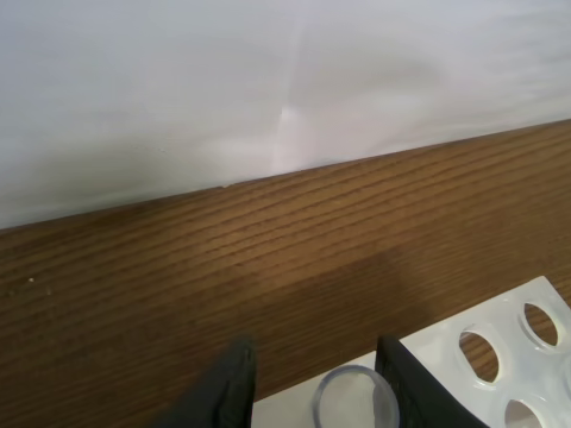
**Check: the spot at pixel (507, 31) nearer than 19 centimeters to camera? Answer yes or no.**
No.

**Check whether the distance from the camera to the spot at pixel (368, 315) exceeds 10 centimeters. Answer yes or no.**
Yes.

**Distance of the spot at pixel (418, 113) from the lens (cm)?**
Approximately 27.6 centimeters.

**Which has more distance from the camera: the spot at pixel (117, 377) or the spot at pixel (396, 183)?**
The spot at pixel (396, 183).

**Estimate the true distance between the spot at pixel (507, 31) and the spot at pixel (169, 81). Give it in cm.**
Approximately 21.4 centimeters.

**How much extra depth does the spot at pixel (352, 206) have over the spot at pixel (169, 81) (cm)?**
Approximately 7.9 centimeters.

